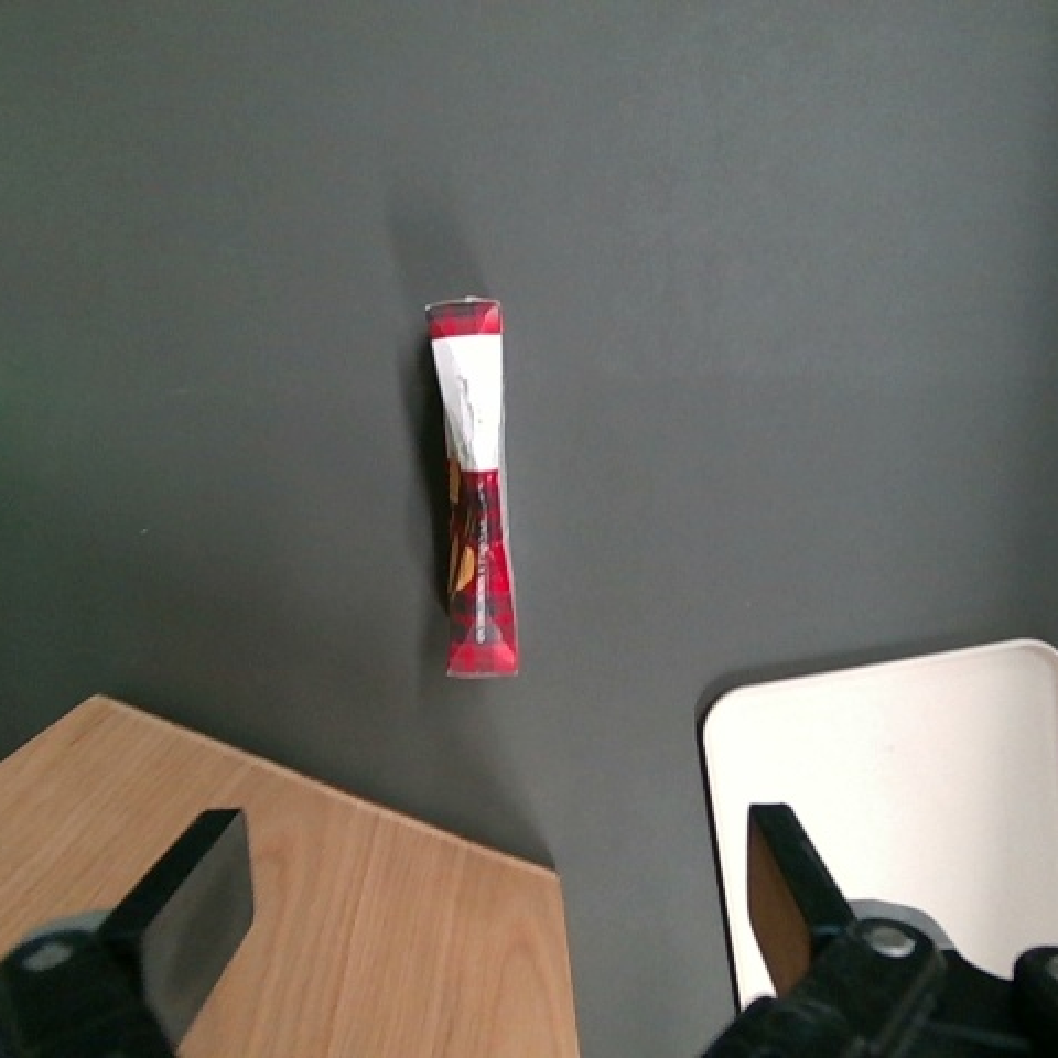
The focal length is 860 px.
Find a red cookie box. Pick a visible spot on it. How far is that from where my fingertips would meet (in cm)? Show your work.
Where the fingertips would meet: at (492, 814), depth ≈ 16.3 cm
Red cookie box: at (474, 512), depth ≈ 47.2 cm
Forward = object depth - fingertip depth = 47.2 - 16.3 = 30.9 cm
Right of the fingertips ≈ -3.2 cm
Down from the fingertips ≈ -6.8 cm
Distance = sqrt(forward^2 + right^2 + down^2) = sqrt(30.9^2 + (-3.2)^2 + (-6.8)^2) = 31.8 cm
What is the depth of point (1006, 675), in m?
0.61
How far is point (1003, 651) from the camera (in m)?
0.60
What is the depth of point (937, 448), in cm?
58.3
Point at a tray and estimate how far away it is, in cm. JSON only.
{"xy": [902, 818], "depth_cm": 62.2}
